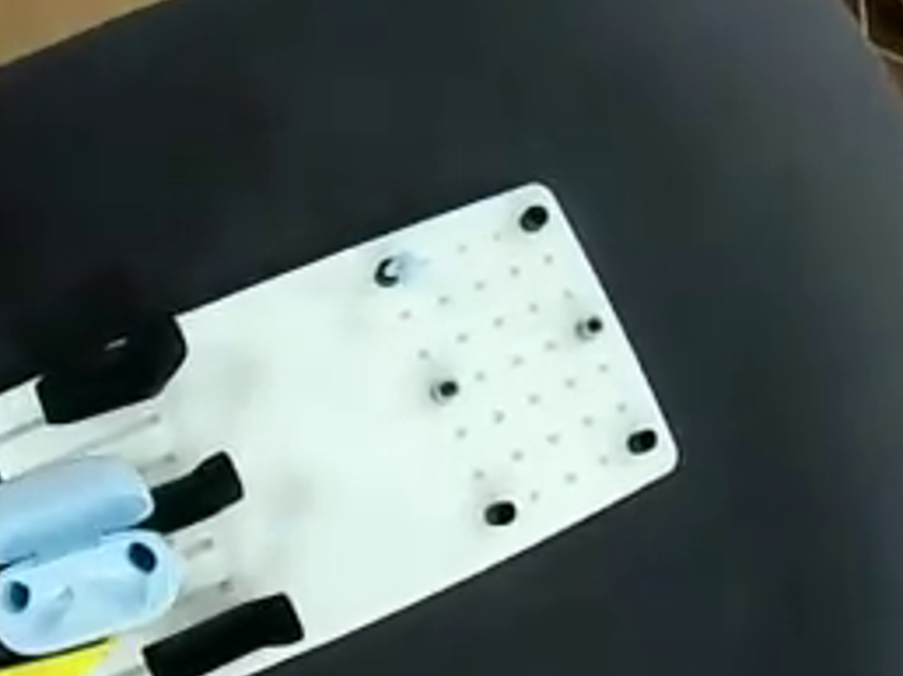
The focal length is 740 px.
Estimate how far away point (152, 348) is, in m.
0.293
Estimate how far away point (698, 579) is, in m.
0.338
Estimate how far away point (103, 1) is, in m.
1.167
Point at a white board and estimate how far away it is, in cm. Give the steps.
Location: (313, 373)
Endpoints: (260, 286), (399, 607)
Size in pixels = √((399 − 260)² + (607 − 286)²) = 350 px
True size ≈ 15.7 cm
Depth = focal length × true size / size in pixels = 740 × 15.7 / 350 = 33.2 cm
